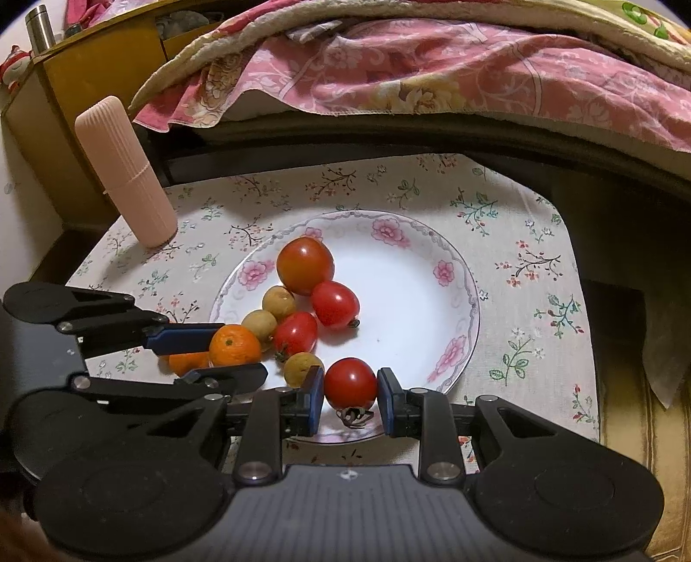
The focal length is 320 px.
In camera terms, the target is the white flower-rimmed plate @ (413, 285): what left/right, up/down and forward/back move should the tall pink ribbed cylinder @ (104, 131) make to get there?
Right: 28.4 centimeters, down: 15.3 centimeters and forward: 2.0 centimeters

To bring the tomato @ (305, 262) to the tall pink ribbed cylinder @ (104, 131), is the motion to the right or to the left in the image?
Left

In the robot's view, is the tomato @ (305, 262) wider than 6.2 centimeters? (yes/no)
No

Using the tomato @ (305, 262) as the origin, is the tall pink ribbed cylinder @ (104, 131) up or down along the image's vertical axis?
Up

